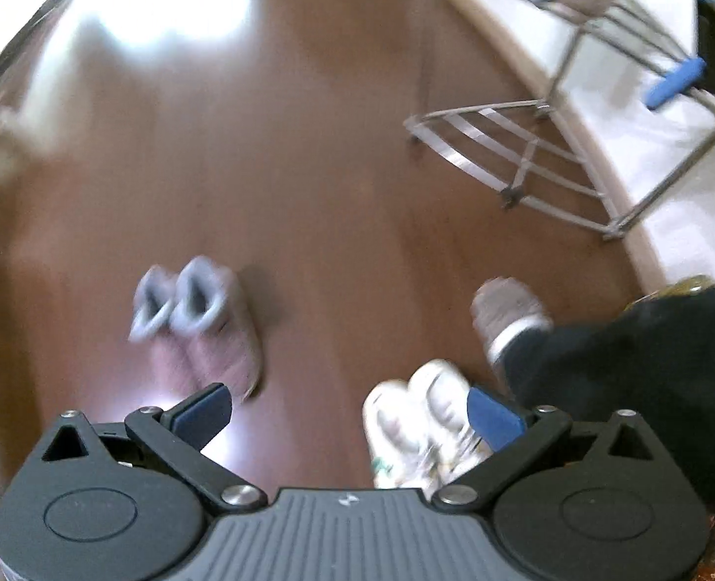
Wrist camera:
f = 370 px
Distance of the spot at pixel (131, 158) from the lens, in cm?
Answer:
It's about 75.2 cm away.
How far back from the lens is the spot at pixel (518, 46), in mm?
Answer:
I'd estimate 718 mm.
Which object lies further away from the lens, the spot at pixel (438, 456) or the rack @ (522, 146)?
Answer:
That's the rack @ (522, 146).
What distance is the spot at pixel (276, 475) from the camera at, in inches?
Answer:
It's 21.7 in away.
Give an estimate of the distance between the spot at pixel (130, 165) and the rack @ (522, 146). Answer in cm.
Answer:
I get 92.1 cm.
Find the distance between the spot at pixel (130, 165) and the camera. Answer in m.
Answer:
Maybe 0.744 m.
